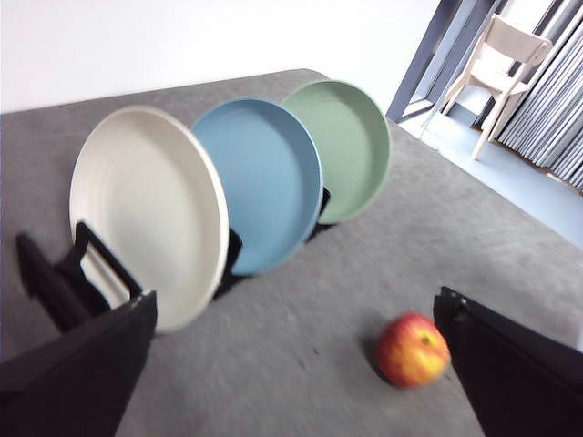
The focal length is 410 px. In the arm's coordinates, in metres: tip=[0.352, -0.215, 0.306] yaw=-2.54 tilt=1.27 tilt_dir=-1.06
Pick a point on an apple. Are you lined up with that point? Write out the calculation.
Apple: pixel (412, 348)
Where the gripper would land if lowered straight down: below the picture
Offset right in the picture ≈ 0.187 m
Offset up in the picture ≈ 0.166 m
Picture right, in the arm's axes = (cos(yaw), sin(yaw)) = (cos(-2.54), sin(-2.54)) = (-0.824, -0.566)
Picture up, in the arm's axes = (-sin(yaw), cos(yaw)) = (0.566, -0.824)
Move = offset right · picture right + offset up · picture up = 0.187 · (-0.824, -0.566) + 0.166 · (0.566, -0.824) = (-0.060, -0.243) m
Target = tip + move = (0.352, -0.215) + (-0.060, -0.243) = (0.292, -0.458) m
Length of the move = √((-0.060)² + (-0.243)²) = 0.250 m
Lined up (within 0.02 m)? 0.250 ≥ 0.02, so no
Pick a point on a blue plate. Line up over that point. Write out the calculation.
Blue plate: pixel (260, 147)
Where the gripper would land if lowered straight down: below the picture
Offset right in the picture ≈ -0.007 m
Offset up in the picture ≈ 0.347 m
Picture right, in the arm's axes = (cos(yaw), sin(yaw)) = (cos(-2.54), sin(-2.54)) = (-0.824, -0.566)
Picture up, in the arm's axes = (-sin(yaw), cos(yaw)) = (0.566, -0.824)
Move = offset right · picture right + offset up · picture up = -0.007 · (-0.824, -0.566) + 0.347 · (0.566, -0.824) = (0.202, -0.282) m
Target = tip + move = (0.352, -0.215) + (0.202, -0.282) = (0.554, -0.497) m
Length of the move = √(0.202² + (-0.282)²) = 0.347 m
Lined up before the move (within 0.02 m)? 0.347 ≥ 0.02, so no
